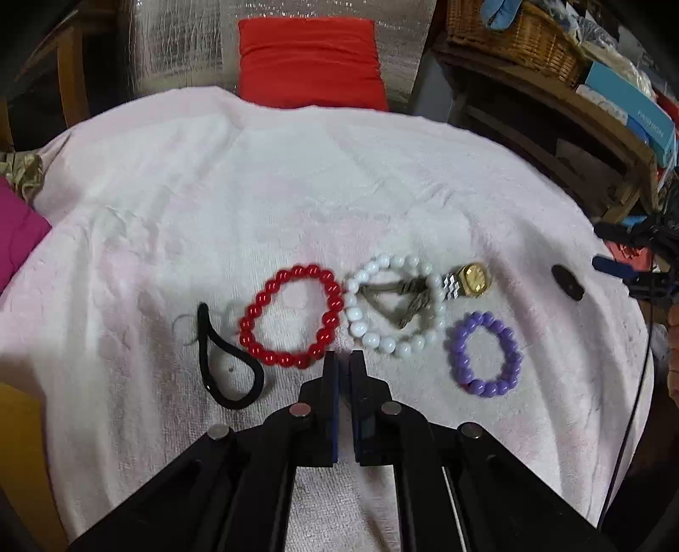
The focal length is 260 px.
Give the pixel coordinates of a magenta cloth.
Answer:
(16,237)

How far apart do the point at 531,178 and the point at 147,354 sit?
627 mm

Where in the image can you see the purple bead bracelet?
[486,354]

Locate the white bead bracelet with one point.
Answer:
(392, 306)

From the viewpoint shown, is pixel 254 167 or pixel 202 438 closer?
pixel 202 438

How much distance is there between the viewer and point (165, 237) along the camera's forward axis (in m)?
0.170

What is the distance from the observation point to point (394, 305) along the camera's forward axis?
0.155 meters

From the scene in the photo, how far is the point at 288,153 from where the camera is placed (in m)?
0.269

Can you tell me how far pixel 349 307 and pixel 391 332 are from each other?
28 millimetres

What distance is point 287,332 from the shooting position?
0.141 meters

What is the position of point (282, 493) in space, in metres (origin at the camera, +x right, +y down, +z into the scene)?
(-0.014, 0.050, 0.049)

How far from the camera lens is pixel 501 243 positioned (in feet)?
0.675

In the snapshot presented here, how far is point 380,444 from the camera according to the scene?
0.070 metres

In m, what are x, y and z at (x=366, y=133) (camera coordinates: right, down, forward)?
(0.040, -0.237, 0.337)

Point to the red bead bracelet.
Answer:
[293,314]

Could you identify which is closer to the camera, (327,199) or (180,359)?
(180,359)

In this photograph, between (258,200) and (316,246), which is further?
(258,200)

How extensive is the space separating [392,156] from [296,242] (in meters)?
0.201

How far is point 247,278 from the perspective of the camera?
0.516 ft

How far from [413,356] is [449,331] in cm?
3.1

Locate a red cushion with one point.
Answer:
[309, 63]

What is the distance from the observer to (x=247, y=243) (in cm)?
17.2

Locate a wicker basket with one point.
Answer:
(517, 38)
